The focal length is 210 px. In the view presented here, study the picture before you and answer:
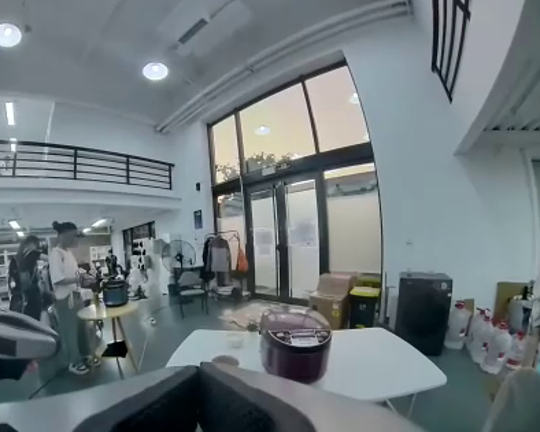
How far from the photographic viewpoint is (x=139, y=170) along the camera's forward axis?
439.7cm

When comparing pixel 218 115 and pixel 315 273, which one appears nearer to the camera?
pixel 315 273

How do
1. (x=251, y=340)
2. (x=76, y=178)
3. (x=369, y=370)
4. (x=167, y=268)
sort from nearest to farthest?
(x=369, y=370) → (x=251, y=340) → (x=76, y=178) → (x=167, y=268)

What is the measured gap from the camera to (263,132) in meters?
4.443

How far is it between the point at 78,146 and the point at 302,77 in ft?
15.502

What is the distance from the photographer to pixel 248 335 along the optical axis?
0.977 meters

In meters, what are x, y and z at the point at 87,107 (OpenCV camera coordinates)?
(-3.726, -2.681, 3.308)

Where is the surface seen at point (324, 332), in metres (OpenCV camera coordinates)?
(0.201, 0.377, 0.650)

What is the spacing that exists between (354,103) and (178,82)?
3765 mm

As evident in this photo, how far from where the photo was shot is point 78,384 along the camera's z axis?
0.912 meters

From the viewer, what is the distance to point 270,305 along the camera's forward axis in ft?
12.529

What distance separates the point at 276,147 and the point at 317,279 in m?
2.607

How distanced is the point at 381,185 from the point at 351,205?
59.7 centimetres

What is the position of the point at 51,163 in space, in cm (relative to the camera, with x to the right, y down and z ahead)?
(-395.7, -127.6, 257.7)

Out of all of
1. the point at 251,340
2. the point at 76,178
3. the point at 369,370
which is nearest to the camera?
the point at 369,370

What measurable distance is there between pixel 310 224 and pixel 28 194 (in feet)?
16.602

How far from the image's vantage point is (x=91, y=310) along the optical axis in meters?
1.260

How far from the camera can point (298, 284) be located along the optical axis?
3.823m

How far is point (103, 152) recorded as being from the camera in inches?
140.41

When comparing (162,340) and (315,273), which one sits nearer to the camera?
(162,340)

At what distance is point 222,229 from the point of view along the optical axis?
4.752m

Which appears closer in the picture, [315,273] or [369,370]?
[369,370]

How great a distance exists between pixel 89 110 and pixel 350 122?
207.84 inches
